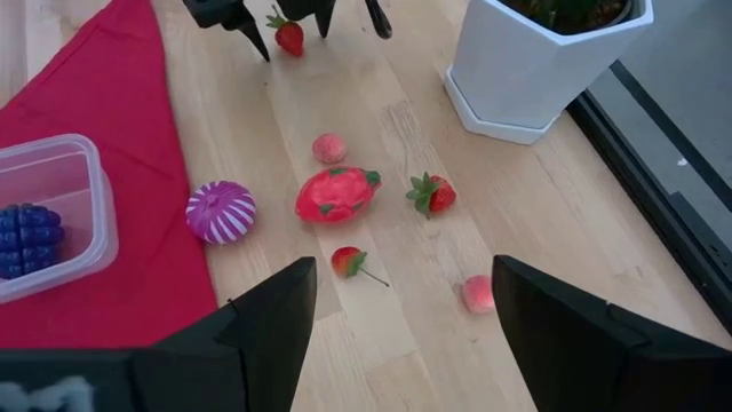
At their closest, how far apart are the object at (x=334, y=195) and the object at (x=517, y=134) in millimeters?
118

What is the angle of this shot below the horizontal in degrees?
66

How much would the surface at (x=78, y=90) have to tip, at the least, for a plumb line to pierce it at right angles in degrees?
1

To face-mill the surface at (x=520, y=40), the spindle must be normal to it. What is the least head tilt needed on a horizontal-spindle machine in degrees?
5

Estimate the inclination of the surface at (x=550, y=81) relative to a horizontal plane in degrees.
82

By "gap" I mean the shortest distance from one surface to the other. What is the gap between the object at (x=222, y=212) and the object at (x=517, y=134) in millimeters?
220

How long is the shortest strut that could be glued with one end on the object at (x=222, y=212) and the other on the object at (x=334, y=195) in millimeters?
35

